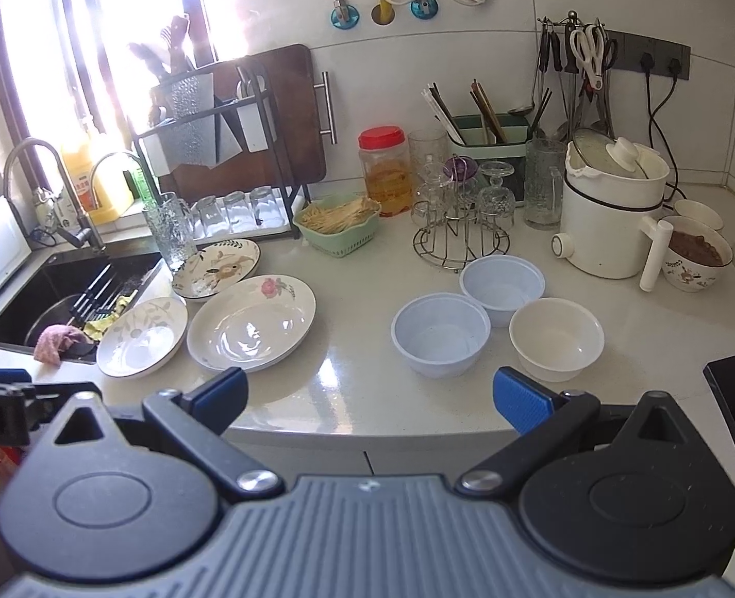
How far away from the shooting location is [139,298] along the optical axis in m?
0.688

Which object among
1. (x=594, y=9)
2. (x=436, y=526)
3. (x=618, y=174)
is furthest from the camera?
(x=594, y=9)

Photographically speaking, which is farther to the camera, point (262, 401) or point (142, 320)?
point (142, 320)

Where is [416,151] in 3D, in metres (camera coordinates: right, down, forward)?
(0.095, -0.287, 0.699)

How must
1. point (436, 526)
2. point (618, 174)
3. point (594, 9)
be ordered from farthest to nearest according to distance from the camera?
1. point (594, 9)
2. point (618, 174)
3. point (436, 526)

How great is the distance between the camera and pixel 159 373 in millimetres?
513

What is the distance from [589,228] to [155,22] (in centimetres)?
104.4

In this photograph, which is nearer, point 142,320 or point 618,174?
point 618,174

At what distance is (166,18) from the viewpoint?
2.067 feet

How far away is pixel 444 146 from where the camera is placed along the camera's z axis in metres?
0.679

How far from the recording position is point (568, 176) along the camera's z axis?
49.8 centimetres

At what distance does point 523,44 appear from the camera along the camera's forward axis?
23.38 inches

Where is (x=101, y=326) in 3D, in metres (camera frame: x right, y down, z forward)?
(-0.638, 0.075, 0.750)

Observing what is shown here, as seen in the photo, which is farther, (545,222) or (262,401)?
(545,222)

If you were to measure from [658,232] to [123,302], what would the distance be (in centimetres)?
96.1

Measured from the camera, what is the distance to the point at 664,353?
1.291 ft

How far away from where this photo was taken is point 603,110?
1.855ft

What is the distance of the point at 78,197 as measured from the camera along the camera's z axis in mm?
812

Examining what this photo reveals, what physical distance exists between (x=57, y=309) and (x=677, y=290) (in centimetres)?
161.0

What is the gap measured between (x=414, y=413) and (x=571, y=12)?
28.98 inches

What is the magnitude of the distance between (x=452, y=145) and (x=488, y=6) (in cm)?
30.9

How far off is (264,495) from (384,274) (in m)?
0.575

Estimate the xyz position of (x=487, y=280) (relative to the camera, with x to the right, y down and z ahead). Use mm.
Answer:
(178, -26, 546)
